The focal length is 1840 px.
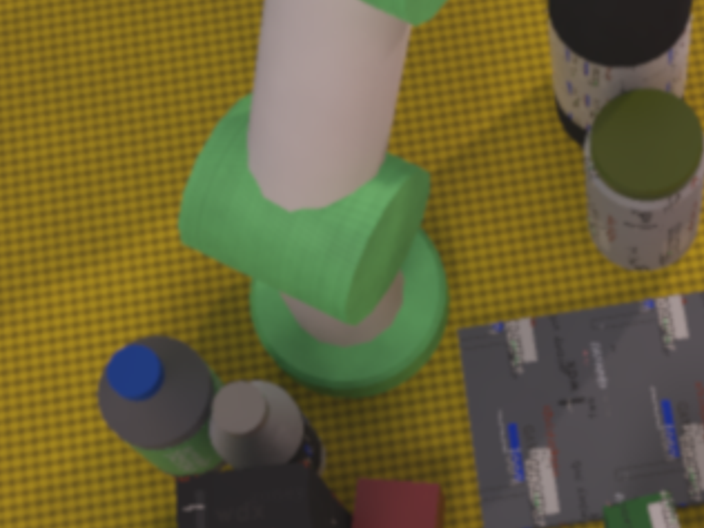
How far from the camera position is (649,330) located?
1181 mm

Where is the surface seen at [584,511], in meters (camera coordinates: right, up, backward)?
(0.145, -0.155, -1.153)

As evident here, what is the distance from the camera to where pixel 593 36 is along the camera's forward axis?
1.049 m

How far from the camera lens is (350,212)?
982 mm

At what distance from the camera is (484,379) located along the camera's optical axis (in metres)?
1.186

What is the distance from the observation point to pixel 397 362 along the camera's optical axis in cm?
117.4

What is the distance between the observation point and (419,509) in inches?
44.45

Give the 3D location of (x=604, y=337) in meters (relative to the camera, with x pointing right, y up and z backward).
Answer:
(0.162, -0.048, -1.183)

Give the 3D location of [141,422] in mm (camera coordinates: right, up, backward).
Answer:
(-120, -91, -1090)

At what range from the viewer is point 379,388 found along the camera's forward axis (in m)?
1.191

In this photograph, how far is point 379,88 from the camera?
3.079ft

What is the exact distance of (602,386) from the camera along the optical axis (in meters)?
1.174
